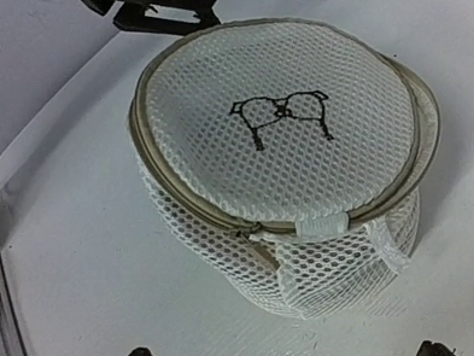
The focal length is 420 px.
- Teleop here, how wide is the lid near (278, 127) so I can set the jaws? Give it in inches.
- Looks like 6.6 inches.
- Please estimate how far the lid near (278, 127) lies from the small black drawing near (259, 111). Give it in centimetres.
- About 1.4 centimetres.
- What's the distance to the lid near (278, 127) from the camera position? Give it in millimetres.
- That's 210 millimetres.
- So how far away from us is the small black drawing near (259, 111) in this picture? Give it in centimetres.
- 21.5 centimetres, roughly.
